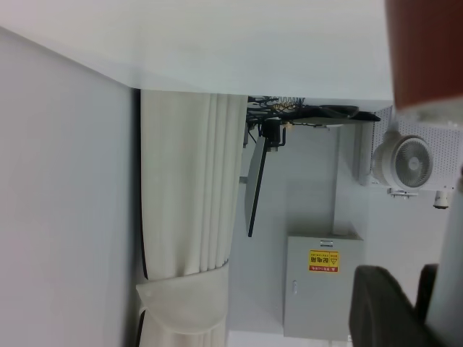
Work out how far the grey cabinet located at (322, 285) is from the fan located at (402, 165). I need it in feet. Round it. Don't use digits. Four feet
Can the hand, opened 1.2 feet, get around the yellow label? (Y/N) Y
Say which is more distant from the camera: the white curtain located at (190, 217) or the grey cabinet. The grey cabinet
